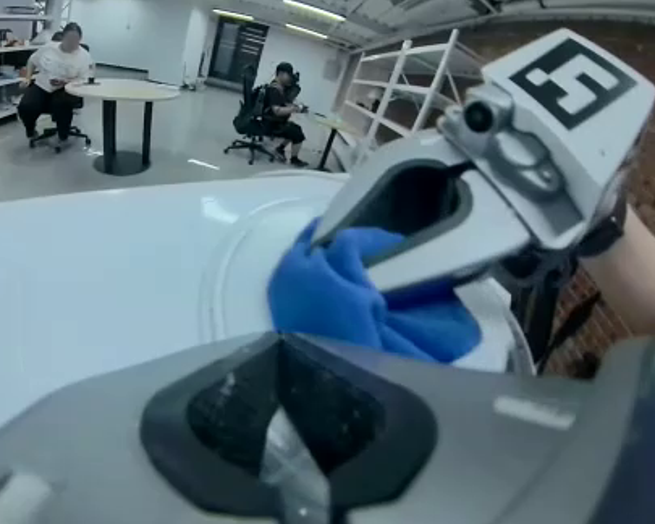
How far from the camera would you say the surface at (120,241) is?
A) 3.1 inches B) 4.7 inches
B

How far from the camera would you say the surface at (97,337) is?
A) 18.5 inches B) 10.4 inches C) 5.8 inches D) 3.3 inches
D

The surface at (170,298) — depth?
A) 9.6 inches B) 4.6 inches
B

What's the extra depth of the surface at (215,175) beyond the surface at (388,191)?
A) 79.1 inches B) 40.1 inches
A

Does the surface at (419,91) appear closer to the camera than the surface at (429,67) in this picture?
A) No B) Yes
B

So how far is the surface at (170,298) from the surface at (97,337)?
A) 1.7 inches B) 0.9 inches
A

